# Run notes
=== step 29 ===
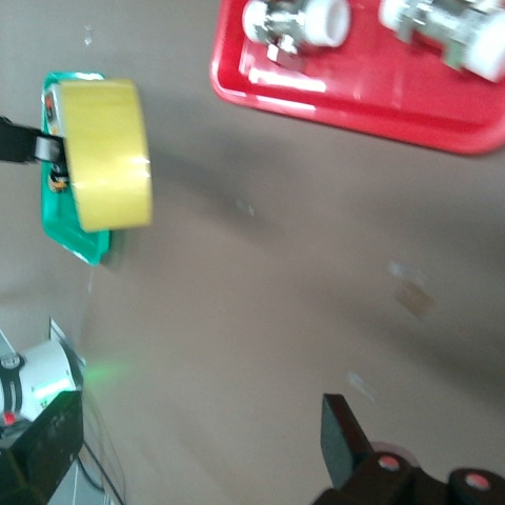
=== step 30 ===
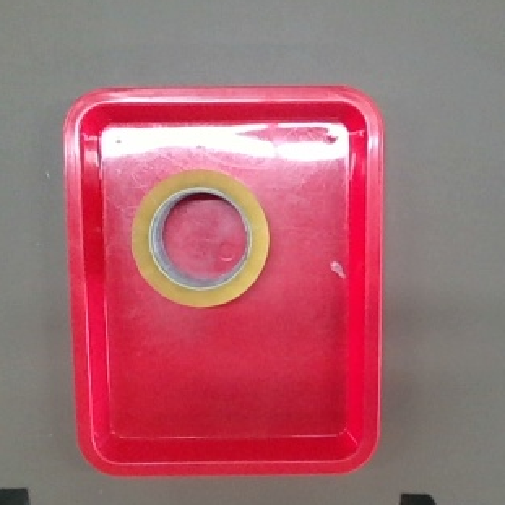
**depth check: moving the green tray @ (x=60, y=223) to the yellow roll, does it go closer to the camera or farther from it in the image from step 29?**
Closer

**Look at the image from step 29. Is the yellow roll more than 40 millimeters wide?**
Yes

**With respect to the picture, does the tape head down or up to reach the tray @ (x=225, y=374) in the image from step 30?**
Down

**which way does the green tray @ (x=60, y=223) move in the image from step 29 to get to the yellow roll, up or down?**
Up

